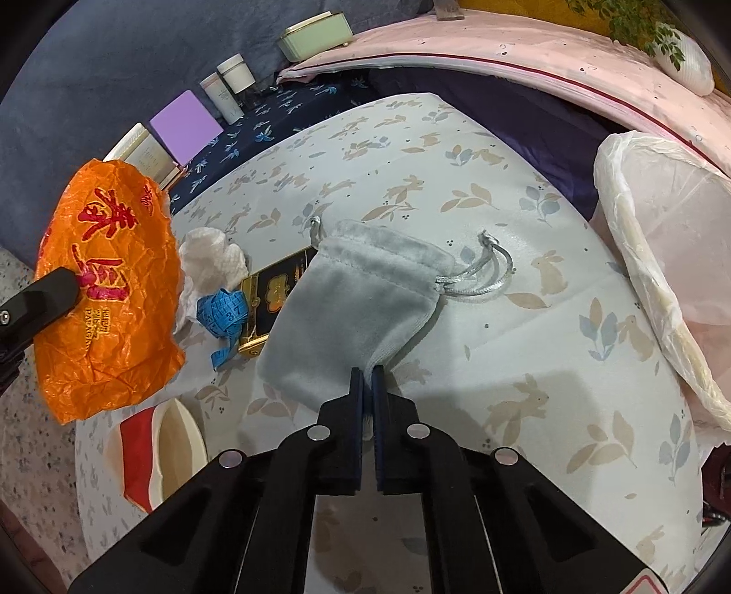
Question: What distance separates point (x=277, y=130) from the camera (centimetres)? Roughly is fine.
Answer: 49 centimetres

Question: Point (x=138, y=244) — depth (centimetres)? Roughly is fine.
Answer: 10 centimetres

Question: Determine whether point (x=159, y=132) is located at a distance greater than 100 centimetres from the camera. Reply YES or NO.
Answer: NO

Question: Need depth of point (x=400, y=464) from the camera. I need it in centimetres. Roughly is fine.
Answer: 7 centimetres

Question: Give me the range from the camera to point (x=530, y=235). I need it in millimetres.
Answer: 133 millimetres

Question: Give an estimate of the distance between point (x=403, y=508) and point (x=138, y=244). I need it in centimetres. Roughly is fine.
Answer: 17 centimetres

